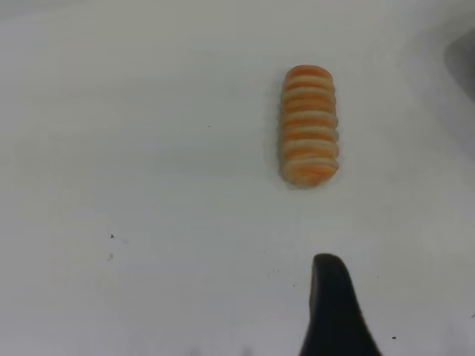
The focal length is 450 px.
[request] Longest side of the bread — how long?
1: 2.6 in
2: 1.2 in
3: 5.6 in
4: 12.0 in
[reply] 3
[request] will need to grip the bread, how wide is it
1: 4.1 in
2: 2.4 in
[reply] 2
